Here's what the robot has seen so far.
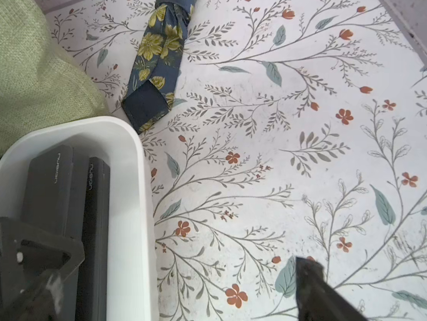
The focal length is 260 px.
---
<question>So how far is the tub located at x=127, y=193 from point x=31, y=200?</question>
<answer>roughly 9.7 cm</answer>
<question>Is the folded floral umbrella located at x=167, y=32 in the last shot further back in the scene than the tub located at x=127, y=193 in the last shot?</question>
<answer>yes</answer>
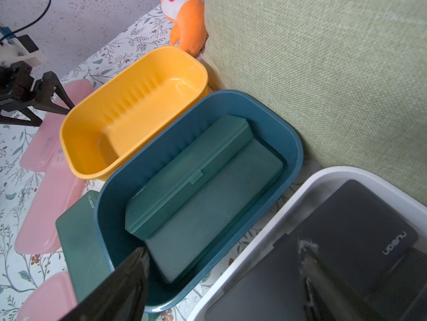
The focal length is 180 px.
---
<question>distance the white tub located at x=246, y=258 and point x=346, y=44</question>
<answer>Straight line: 18.3 cm.</answer>
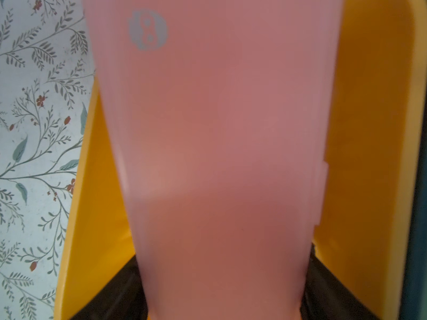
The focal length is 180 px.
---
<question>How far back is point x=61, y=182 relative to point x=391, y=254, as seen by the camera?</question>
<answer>That's about 13.2 cm.</answer>
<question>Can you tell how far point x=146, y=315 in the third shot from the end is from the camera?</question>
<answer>Maybe 19.7 cm.</answer>
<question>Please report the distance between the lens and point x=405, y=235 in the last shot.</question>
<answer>7.1 cm from the camera.</answer>
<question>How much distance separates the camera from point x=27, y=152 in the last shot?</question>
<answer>I'd estimate 22.1 cm.</answer>
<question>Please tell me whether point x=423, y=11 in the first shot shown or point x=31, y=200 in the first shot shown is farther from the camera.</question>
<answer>It's point x=423, y=11 in the first shot shown.</answer>
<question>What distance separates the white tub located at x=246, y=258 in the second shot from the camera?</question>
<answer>Roughly 16.8 cm.</answer>
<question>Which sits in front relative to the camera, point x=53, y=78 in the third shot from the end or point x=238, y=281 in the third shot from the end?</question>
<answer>Point x=53, y=78 in the third shot from the end sits closer.</answer>
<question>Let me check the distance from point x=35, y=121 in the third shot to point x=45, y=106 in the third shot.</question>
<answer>About 2.2 cm apart.</answer>
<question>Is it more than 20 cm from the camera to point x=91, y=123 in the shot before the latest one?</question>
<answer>yes</answer>
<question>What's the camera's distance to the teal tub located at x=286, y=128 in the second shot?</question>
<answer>20.9 cm, roughly.</answer>
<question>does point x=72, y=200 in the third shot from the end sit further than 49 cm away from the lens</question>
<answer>no</answer>
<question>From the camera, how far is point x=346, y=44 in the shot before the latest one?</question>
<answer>About 12.4 cm from the camera.</answer>
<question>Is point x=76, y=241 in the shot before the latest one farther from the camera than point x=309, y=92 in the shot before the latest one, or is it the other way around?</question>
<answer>Point x=76, y=241 in the shot before the latest one, by depth.</answer>
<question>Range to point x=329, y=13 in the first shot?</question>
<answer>I'd estimate 34.4 cm.</answer>
